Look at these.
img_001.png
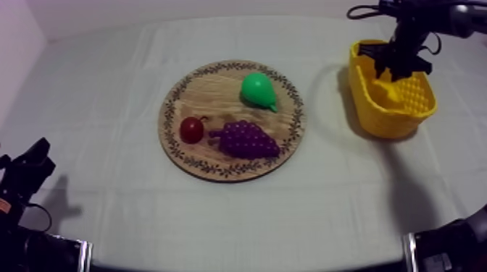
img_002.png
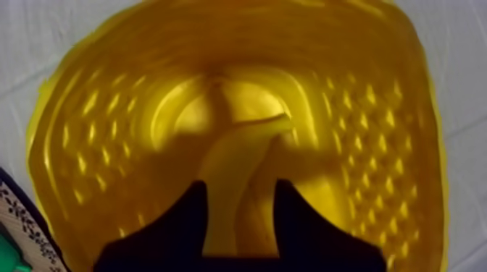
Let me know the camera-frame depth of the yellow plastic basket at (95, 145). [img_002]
approximately 0.140 m
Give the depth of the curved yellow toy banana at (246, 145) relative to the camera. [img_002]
approximately 0.206 m
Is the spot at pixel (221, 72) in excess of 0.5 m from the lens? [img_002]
no
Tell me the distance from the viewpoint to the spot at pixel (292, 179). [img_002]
approximately 0.213 m
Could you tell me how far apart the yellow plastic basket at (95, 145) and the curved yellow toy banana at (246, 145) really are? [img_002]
approximately 0.106 m
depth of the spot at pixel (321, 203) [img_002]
approximately 0.216 m
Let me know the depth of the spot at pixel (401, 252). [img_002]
approximately 0.153 m
